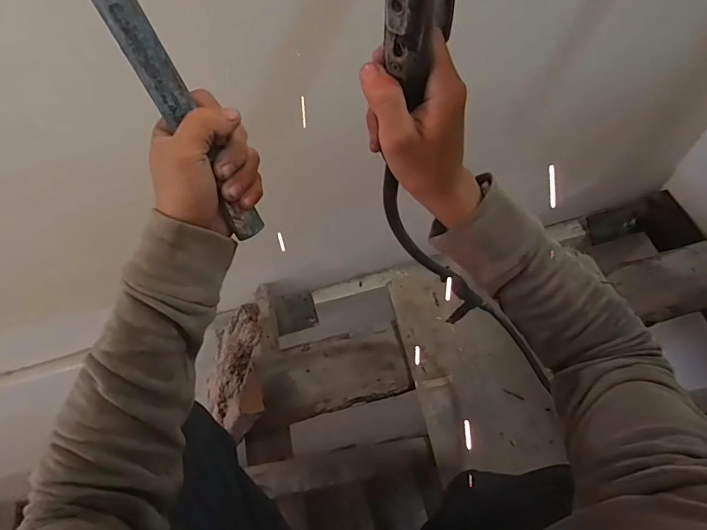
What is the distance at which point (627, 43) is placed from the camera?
2.432ft

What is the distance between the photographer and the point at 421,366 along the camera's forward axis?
776 mm

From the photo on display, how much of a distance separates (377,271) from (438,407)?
0.348m

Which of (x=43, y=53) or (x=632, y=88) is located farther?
(x=632, y=88)

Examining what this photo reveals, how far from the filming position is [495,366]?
2.504 feet

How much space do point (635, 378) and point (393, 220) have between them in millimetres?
276

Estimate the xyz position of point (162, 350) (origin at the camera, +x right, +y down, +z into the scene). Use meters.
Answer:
(-0.152, 0.068, 0.340)

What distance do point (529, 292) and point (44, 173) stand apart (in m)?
0.791

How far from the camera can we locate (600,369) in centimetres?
36.2

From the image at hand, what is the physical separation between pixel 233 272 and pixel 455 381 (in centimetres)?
49.3

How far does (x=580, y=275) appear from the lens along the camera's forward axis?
1.242 ft

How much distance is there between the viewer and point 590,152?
0.909m

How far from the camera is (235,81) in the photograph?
768 millimetres

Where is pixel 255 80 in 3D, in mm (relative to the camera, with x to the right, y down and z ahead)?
(-176, -332, 769)

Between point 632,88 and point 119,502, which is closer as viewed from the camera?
point 119,502

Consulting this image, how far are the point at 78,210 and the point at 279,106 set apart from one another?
0.410m

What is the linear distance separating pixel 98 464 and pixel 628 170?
41.94 inches

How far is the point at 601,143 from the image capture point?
0.893 m

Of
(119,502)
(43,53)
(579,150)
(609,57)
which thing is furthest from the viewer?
(579,150)

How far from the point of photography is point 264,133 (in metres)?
0.806

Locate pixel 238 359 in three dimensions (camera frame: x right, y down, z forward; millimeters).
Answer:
(-191, 157, 711)

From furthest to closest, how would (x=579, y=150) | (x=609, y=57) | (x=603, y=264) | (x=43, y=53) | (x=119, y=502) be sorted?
(x=603, y=264)
(x=579, y=150)
(x=609, y=57)
(x=43, y=53)
(x=119, y=502)

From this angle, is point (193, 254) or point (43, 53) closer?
point (193, 254)
